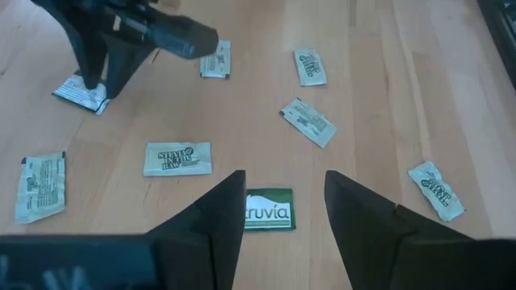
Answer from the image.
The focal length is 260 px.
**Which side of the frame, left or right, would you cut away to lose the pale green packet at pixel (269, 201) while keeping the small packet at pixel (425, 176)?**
Left

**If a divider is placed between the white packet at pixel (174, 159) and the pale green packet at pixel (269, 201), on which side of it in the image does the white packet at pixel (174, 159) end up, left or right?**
Left

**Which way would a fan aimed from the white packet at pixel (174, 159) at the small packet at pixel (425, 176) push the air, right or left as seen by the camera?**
Right

